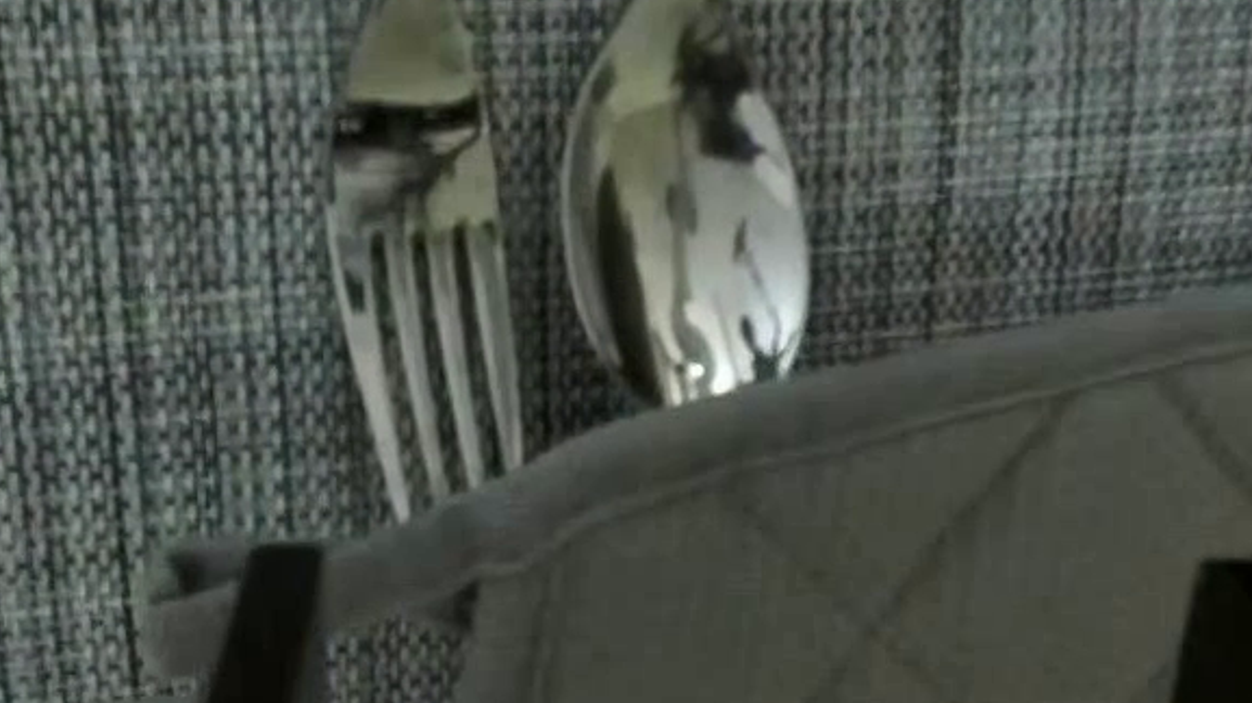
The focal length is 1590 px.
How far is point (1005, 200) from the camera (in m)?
0.226
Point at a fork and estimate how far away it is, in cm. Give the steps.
Location: (411, 146)
Edges: (343, 93), (479, 79)
Size in the image = √((479 − 343)² + (93 − 79)²) = 137 px
Actual size ≈ 1.7 cm
Depth = focal length × actual size / size in the image = 1590 × 1.7 / 137 = 19.7 cm
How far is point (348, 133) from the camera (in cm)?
19.2
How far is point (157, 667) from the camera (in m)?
0.205
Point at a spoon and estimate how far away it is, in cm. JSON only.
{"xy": [682, 205], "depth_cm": 19.6}
